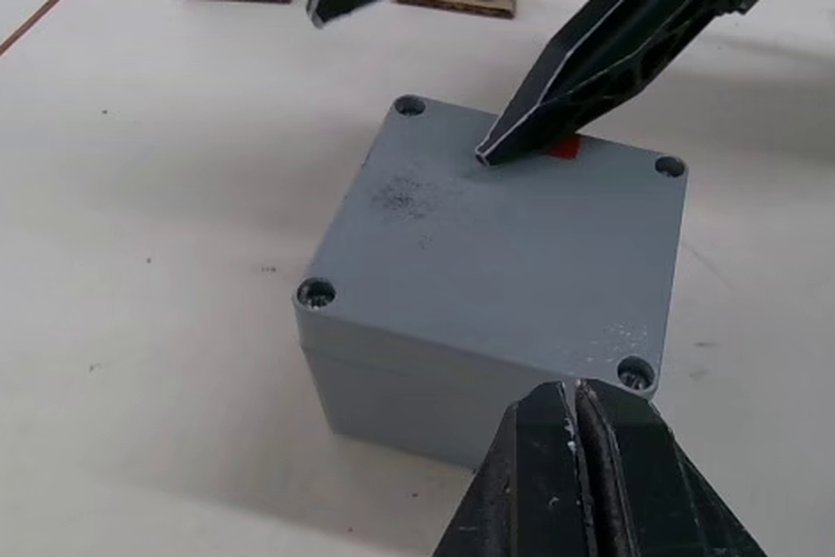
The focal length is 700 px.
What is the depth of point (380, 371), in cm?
14.6
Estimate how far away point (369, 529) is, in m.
0.168
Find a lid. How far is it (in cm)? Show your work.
Location: (495, 250)
Edge pixels: (343, 203), (671, 280)
Size in pixels = sqrt((671 - 343)^2 + (280 - 203)^2) = 337 px
Physical size ≈ 7.2 cm
Distance = focal length * physical size / size in pixels = 700 * 7.2 / 337 = 15.0 cm
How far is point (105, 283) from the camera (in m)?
0.198
